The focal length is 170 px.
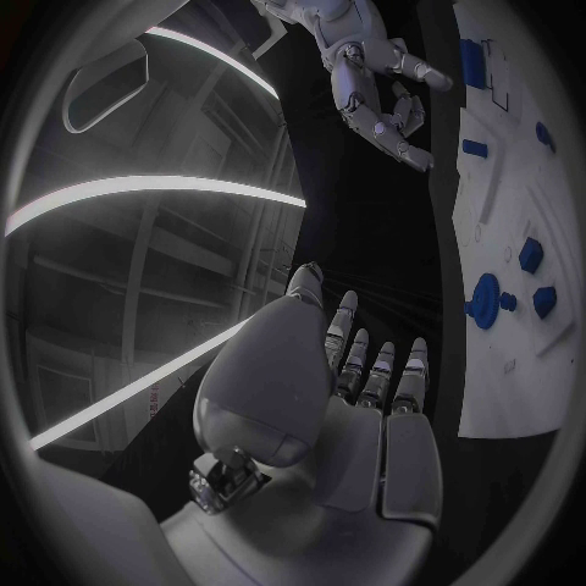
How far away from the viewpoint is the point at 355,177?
3.958 ft

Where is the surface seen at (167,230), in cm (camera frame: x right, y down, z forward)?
(-151.4, -61.0, 157.1)

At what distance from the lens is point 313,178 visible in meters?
1.484

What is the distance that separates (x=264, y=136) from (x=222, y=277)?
1.985 meters

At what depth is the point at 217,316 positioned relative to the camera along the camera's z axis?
2.390 meters

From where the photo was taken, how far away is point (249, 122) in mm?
2019

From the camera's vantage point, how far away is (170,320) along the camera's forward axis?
1904 mm

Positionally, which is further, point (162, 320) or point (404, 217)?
point (162, 320)

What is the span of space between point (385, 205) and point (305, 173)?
798 millimetres

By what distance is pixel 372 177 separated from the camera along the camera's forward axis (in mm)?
1110

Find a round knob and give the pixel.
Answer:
[485,302]

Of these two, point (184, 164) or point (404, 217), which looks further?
point (184, 164)

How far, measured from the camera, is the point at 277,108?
7.220 feet

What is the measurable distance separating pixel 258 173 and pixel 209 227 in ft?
3.507

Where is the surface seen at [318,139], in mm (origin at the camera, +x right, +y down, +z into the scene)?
(187, -1031, 1149)

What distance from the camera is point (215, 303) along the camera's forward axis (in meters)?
2.243

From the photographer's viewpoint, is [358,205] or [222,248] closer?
[358,205]

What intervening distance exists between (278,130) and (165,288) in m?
2.624
